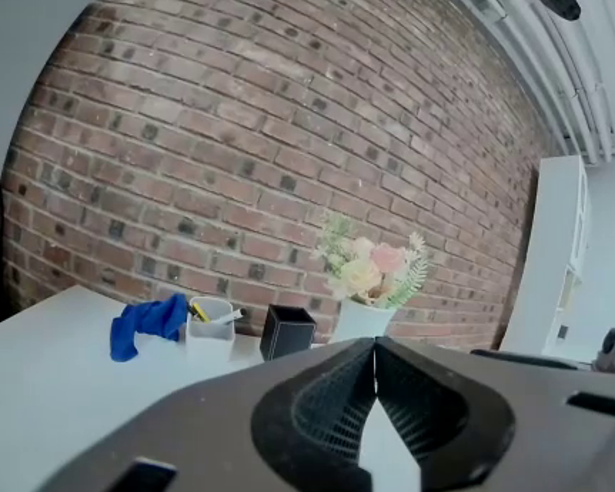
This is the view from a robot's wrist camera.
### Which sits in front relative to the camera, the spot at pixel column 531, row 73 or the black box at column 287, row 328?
Pretty sure it's the black box at column 287, row 328.

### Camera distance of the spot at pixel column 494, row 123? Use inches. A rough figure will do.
27 in.

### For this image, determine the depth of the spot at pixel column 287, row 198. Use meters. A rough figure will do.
0.55 m.

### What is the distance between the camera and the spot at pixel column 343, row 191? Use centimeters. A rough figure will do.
It's about 58 cm away.

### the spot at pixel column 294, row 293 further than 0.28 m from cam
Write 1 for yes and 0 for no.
1

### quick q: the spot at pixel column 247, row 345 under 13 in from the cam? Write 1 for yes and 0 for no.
0

